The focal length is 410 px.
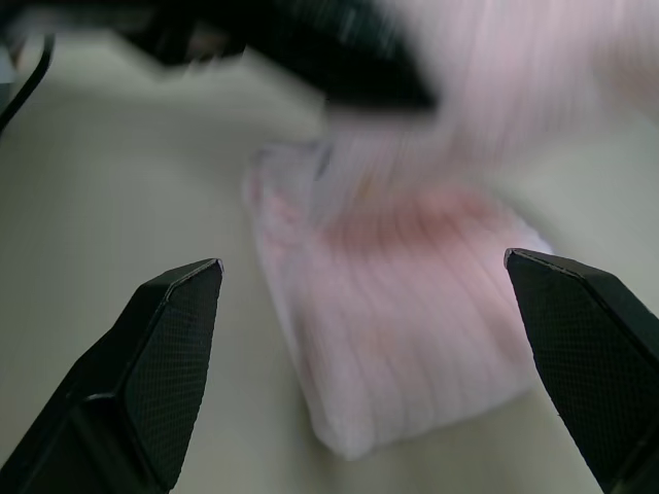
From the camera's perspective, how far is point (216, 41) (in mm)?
107

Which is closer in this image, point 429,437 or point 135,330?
point 135,330

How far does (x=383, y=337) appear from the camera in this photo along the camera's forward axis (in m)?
0.17

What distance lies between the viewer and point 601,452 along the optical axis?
6.7cm

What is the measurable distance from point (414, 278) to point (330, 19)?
0.13 metres

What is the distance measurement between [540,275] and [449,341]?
9.4 centimetres

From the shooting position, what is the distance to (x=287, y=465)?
0.14m

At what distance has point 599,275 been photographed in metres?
0.07

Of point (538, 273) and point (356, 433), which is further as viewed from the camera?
point (356, 433)

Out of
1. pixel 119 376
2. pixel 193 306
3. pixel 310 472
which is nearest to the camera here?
pixel 119 376

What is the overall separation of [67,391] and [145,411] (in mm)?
11

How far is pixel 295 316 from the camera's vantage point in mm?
179

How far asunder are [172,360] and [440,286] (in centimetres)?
15.0

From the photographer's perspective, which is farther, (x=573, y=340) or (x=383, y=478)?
(x=383, y=478)

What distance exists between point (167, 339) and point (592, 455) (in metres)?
0.07

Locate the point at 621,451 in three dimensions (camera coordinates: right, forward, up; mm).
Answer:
(46, 62, -32)

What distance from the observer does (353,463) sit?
0.14m

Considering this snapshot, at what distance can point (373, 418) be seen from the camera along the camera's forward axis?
0.503 feet

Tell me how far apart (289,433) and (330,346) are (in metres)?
0.04

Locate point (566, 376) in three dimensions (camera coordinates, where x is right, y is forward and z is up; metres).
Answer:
(0.046, 0.077, -0.025)

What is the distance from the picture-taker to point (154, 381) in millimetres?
64

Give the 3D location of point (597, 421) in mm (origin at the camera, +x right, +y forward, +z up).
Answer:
(46, 68, -30)

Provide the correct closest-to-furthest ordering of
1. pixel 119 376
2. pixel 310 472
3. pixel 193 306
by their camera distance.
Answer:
1. pixel 119 376
2. pixel 193 306
3. pixel 310 472
